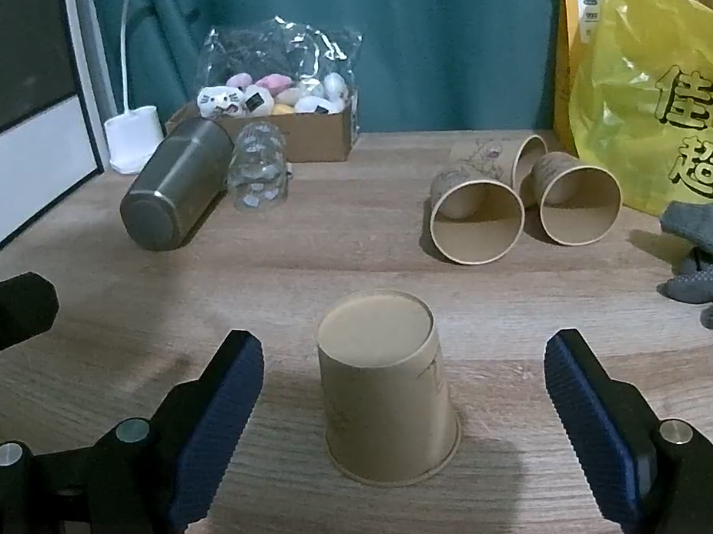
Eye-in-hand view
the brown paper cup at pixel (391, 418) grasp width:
5.6 centimeters
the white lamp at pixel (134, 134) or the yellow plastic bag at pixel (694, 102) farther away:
the white lamp
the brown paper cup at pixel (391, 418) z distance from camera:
19.4 centimeters
